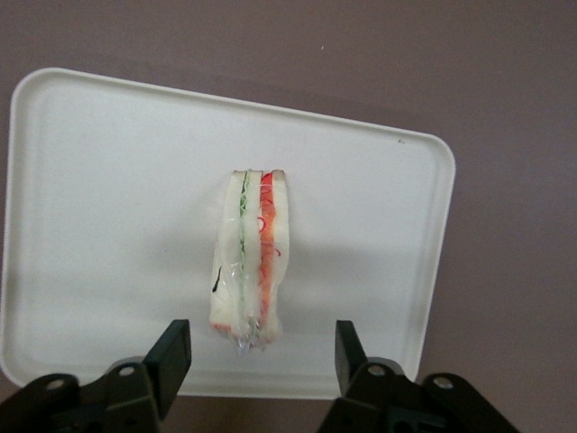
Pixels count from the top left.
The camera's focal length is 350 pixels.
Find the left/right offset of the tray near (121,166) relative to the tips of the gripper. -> left: 13.0 centimetres
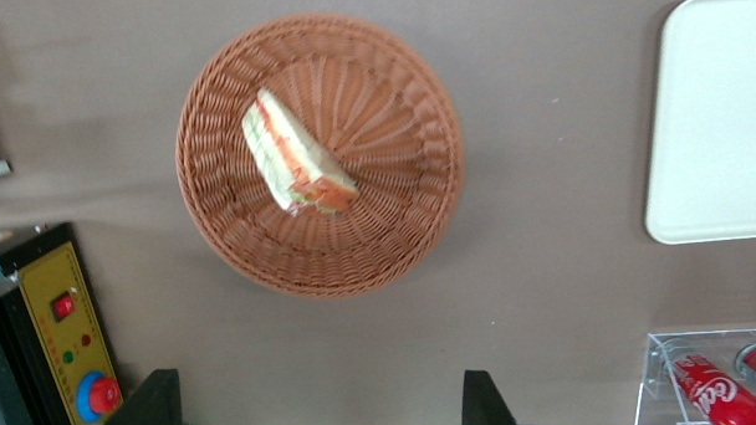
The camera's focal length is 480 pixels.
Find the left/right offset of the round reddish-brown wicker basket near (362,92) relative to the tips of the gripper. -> right: 1.5 centimetres
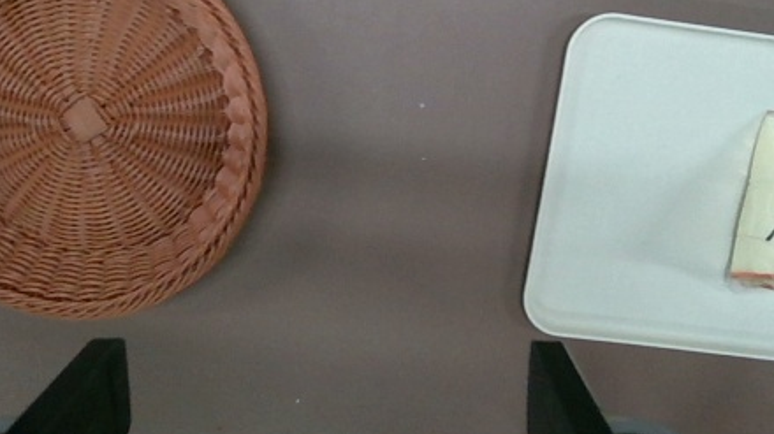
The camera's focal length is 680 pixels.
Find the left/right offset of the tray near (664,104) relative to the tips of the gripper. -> right: 23.6 centimetres
